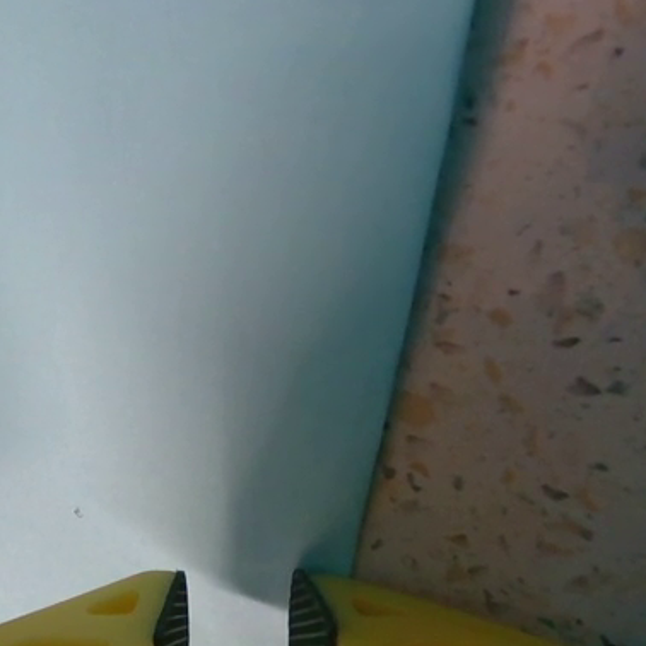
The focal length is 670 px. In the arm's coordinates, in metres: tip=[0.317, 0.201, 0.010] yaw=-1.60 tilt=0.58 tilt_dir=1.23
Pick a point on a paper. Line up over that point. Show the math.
Paper: pixel (158, 152)
Where the gripper would land: (259, 589)
Error right in the picture ≈ -0.014 m
Error up in the picture ≈ 0.061 m
Picture right, in the arm's axes = (cos(yaw), sin(yaw)) = (cos(-1.60), sin(-1.60)) = (-0.029, -1.000)
Picture up, in the arm's axes = (-sin(yaw), cos(yaw)) = (1.000, -0.029)
Move = error right × picture right + error up × picture up = -0.014 × (-0.029, -1.000) + 0.061 × (1.000, -0.029) = (0.061, 0.012) m
Target = tip + move = (0.317, 0.201) + (0.061, 0.012) = (0.378, 0.213) m
Distance to move = √(0.061² + 0.012²) = 0.062 m
Lined up already (within 0.02 m)? 0.062 ≥ 0.02, so no
